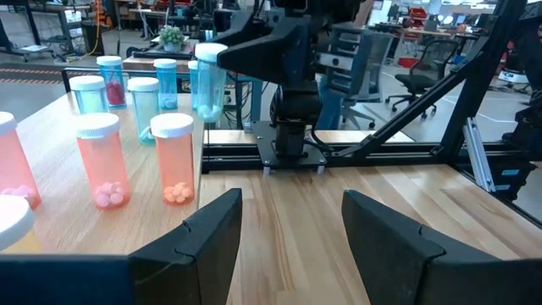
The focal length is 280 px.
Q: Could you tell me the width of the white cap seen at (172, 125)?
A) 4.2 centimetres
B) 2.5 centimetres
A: B
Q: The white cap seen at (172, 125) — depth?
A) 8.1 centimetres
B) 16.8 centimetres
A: B
